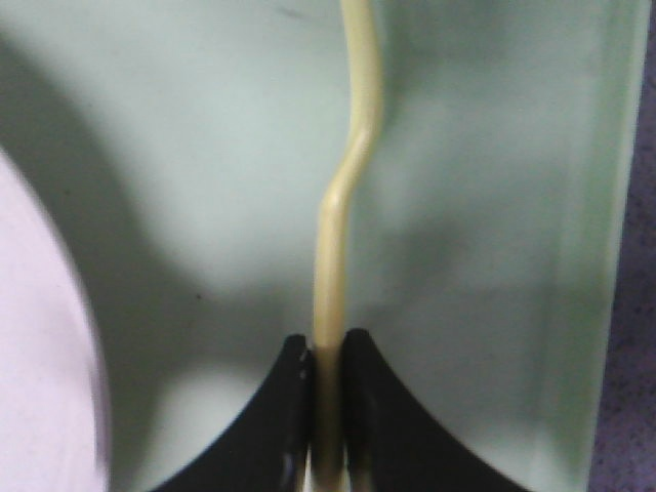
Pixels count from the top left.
I'd like to know the distance between the surface at (628, 224) and the surface at (511, 49). (in cm) Number only.
5.7
I'd like to know the distance between the surface at (633, 273) and the surface at (405, 220). (in cm) Number only.
6.4
I'd like to know the distance between the surface at (156, 31) and the surface at (381, 35). (in cm) Number only.
5.7
